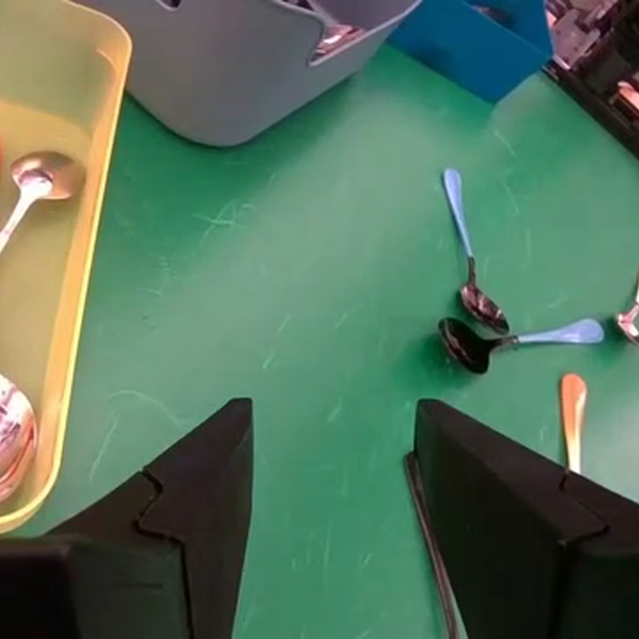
<question>If your gaze crosses the photo side to side and lands on the dark metal spoon near column 480, row 304 earlier than the orange-handled spoon near column 50, row 176, which edge is it heading toward, right or left?</question>
<answer>left</answer>
<question>Would a line sliding down from the top of the photo reach the orange-handled spoon near column 50, row 176 before the dark metal spoon near column 480, row 304?</question>
<answer>yes</answer>
<question>Which side of the dark metal spoon near column 480, row 304, right or left as the camera sees it, would you poke so that it slides farther from the orange-handled spoon near column 50, row 176?</question>
<answer>left</answer>
